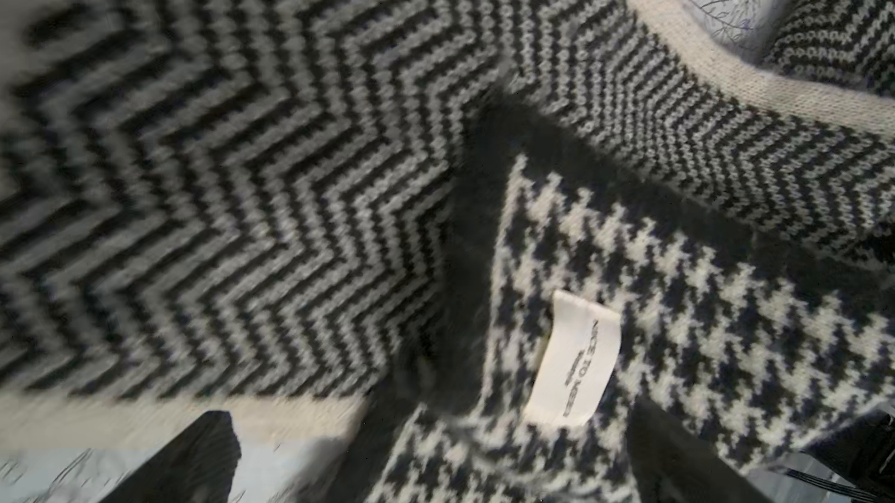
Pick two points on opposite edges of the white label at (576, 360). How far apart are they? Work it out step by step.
Actual size: about 5.1 cm
Opposite edges: (560, 427), (591, 301)
Size in the image = sqrt((591 - 560)^2 + (427 - 301)^2) = 130 px
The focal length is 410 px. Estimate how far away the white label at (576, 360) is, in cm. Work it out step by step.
Depth = focal length * actual size / size in the image = 410 * 5.1 / 130 = 16.1 cm
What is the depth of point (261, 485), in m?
0.15
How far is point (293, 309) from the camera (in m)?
0.14
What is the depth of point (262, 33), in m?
0.11
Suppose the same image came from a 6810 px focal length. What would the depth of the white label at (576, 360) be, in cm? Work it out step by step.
Depth = focal length * actual size / size in the image = 6810 * 5.1 / 130 = 267.2 cm
